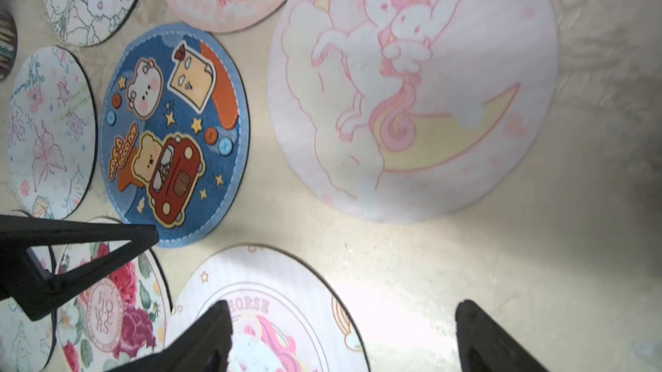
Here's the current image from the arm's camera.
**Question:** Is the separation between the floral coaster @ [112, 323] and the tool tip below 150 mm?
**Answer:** Nope.

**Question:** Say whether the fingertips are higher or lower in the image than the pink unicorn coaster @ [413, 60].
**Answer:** The fingertips are lower in the image.

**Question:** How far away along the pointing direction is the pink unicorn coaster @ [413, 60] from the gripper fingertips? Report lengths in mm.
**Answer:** The pink unicorn coaster @ [413, 60]: 112 mm.

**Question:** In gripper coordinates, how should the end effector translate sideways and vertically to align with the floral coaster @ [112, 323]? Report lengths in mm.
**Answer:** Move 231 mm to the left and 151 mm down.

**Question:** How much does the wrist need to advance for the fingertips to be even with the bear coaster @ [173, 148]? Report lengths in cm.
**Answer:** About 14.9 cm along the axis.

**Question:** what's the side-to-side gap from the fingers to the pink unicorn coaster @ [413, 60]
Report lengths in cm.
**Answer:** 4.2 cm to the right.

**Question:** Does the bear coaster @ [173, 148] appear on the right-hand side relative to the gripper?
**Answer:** Nope.

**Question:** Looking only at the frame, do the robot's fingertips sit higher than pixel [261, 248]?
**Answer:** Nope.

